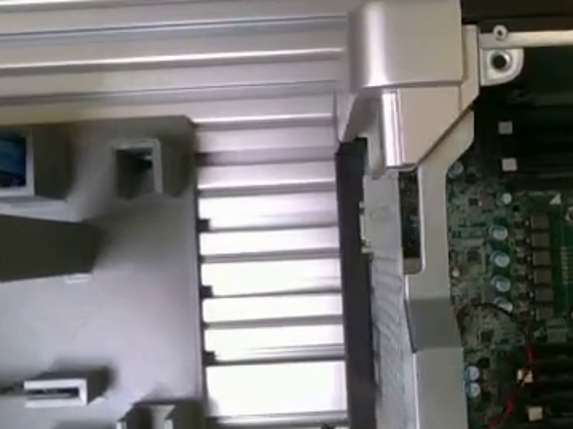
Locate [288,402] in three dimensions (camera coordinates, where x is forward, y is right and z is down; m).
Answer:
(0.371, 0.001, 0.112)

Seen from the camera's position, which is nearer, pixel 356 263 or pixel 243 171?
pixel 356 263

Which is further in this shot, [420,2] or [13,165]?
[13,165]

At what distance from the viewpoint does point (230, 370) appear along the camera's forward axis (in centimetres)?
37.3

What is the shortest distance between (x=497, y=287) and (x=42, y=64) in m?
0.30

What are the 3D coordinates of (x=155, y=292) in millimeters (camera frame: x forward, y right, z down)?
(373, -77, 46)

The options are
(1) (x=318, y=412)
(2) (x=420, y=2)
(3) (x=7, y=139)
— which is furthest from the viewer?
(1) (x=318, y=412)

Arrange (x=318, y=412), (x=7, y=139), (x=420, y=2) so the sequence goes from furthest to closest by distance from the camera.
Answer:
(x=318, y=412)
(x=7, y=139)
(x=420, y=2)

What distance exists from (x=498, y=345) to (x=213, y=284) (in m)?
0.17

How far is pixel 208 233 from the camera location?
37.9 cm

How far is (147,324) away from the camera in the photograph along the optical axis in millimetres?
372

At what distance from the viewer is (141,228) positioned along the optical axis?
375 mm

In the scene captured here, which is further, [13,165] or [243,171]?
[243,171]

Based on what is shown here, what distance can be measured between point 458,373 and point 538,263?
17.0cm

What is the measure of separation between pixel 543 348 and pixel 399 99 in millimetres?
207

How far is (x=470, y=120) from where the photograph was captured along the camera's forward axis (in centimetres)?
22.3

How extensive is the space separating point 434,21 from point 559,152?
0.18 metres

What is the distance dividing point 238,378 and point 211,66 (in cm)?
18.9

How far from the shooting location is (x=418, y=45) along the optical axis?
0.21m

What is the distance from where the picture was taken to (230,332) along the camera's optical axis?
37.5 centimetres

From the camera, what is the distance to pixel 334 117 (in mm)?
378

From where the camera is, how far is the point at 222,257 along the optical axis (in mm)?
378

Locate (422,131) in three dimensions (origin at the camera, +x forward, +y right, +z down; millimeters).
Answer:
(211, 46, -28)
